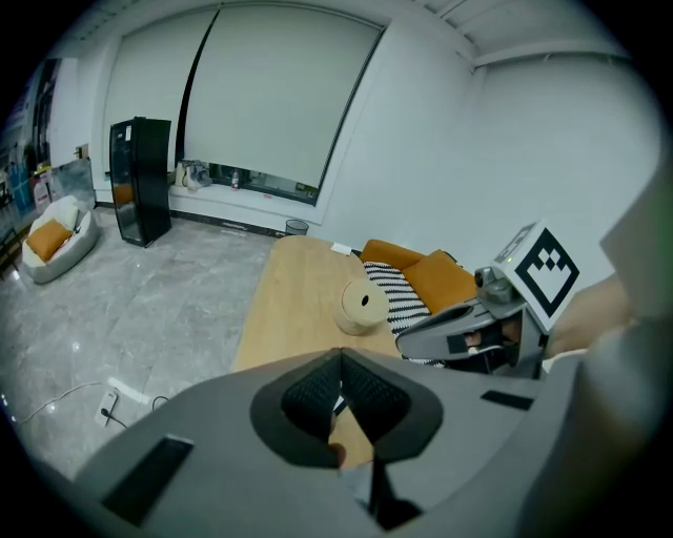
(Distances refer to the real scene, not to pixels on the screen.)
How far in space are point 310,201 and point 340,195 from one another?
433mm

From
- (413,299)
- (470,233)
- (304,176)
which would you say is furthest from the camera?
(470,233)

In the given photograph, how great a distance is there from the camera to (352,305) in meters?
0.476

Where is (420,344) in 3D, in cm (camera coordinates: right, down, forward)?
(8.8, 7.7, 14.6)

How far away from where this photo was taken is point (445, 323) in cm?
14.5

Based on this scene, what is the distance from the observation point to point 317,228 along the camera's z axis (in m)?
1.616

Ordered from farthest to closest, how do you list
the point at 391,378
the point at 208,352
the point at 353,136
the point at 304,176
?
the point at 304,176 → the point at 353,136 → the point at 208,352 → the point at 391,378

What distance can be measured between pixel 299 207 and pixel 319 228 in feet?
1.005

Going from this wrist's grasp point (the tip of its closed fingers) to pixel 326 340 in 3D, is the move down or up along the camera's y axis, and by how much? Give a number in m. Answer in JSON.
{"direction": "down", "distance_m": 0.158}

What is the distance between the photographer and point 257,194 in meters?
1.492

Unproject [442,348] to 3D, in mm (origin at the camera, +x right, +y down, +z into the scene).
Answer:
(101, 75, 127)

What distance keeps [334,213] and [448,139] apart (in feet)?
4.526

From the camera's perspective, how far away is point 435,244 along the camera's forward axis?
173.1cm

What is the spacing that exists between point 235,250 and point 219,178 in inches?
39.26

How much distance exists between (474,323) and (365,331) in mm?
445

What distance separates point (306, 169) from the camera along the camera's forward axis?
138.3 cm

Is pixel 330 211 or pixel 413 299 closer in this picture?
pixel 413 299

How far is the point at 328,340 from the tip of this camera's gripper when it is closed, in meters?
0.380

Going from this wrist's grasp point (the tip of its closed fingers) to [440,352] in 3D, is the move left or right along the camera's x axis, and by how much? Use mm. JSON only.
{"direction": "right", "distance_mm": 93}

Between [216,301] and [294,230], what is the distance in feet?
2.898

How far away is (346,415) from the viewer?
29.9 cm

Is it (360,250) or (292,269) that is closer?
(292,269)

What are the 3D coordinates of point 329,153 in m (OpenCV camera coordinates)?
(-0.061, -1.105, 1.303)

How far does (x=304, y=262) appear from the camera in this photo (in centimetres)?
72.3

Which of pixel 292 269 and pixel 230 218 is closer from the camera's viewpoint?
pixel 292 269

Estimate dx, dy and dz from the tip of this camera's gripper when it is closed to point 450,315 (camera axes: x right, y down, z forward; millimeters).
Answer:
(133, 3, 58)

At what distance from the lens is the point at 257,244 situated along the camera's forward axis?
145.2 centimetres
